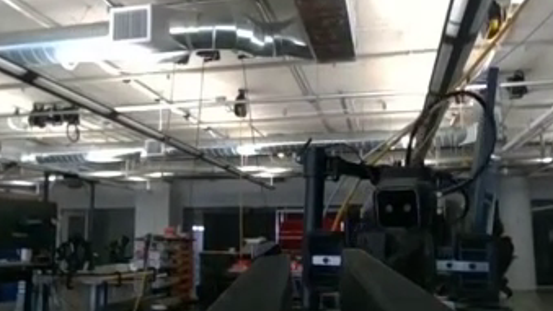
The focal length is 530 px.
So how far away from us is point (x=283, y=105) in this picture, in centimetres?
499.7 cm
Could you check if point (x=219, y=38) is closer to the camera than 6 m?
yes
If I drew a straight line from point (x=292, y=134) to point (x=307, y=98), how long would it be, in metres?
0.455 m
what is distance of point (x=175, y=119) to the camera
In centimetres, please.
509.2 cm
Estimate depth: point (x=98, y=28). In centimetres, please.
327.0 cm
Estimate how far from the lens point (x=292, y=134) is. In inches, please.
201.9 in
